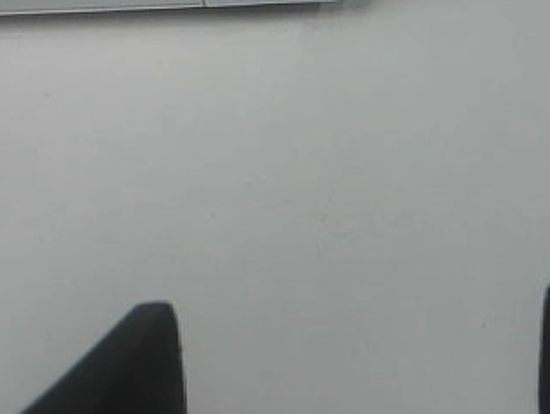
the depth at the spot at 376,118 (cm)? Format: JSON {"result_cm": 47}
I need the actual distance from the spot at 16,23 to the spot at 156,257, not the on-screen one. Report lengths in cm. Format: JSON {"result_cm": 23}
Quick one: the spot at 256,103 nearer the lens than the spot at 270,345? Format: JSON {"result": false}
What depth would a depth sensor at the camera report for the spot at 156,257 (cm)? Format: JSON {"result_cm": 45}
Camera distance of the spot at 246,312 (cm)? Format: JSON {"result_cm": 42}
